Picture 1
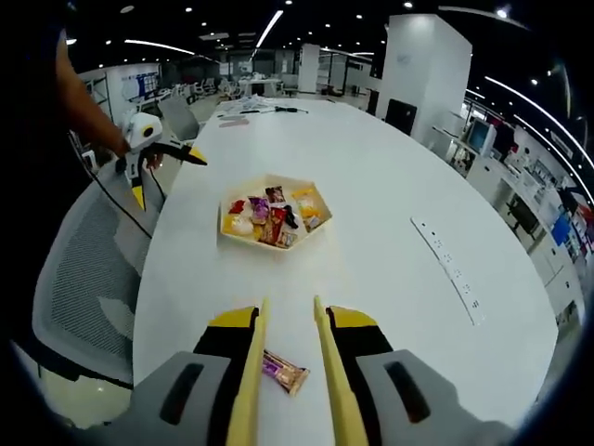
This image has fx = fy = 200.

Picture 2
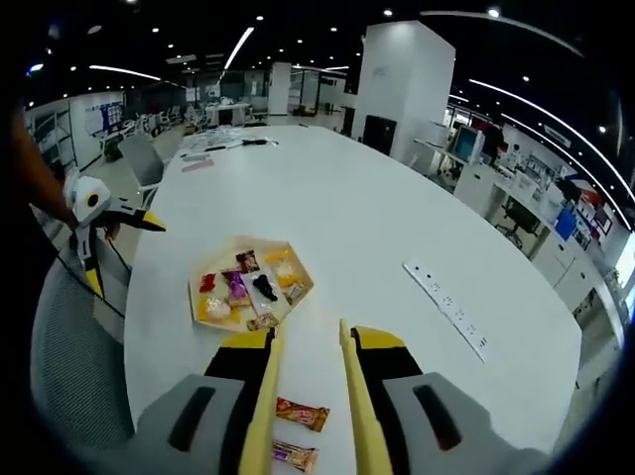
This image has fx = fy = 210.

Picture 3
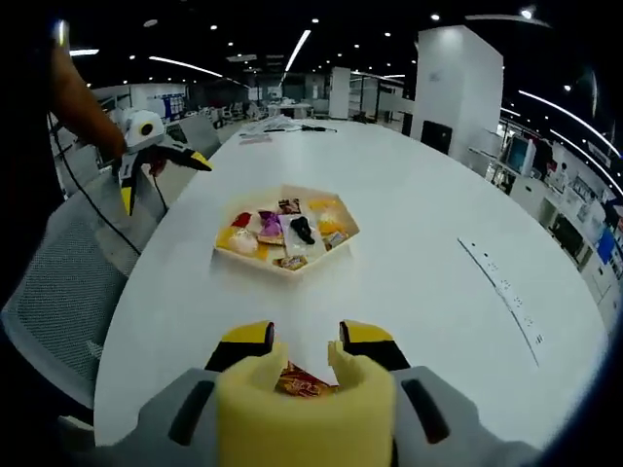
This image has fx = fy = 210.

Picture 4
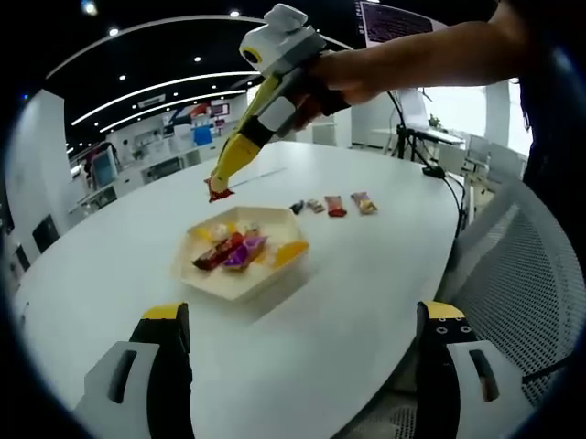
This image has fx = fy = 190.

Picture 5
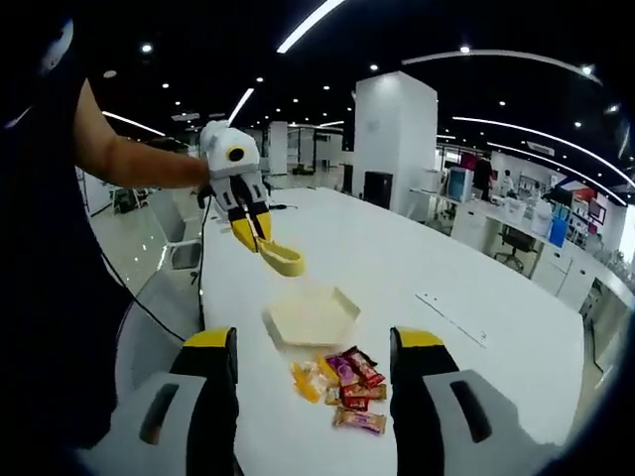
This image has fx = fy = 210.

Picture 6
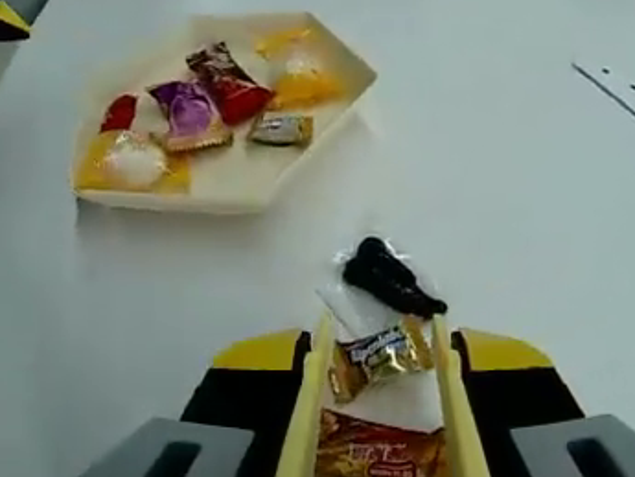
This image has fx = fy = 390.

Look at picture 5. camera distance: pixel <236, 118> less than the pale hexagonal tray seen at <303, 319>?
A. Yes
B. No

B. No

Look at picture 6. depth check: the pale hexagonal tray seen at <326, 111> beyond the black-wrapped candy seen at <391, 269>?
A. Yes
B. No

A. Yes

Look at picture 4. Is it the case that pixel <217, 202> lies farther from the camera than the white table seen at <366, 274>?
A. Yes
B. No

A. Yes

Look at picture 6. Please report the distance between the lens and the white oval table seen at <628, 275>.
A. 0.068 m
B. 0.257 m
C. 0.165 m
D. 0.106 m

C. 0.165 m

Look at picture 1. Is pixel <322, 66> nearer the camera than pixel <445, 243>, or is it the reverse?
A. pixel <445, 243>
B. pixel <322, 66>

A. pixel <445, 243>

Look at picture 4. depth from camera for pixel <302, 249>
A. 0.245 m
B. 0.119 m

A. 0.245 m

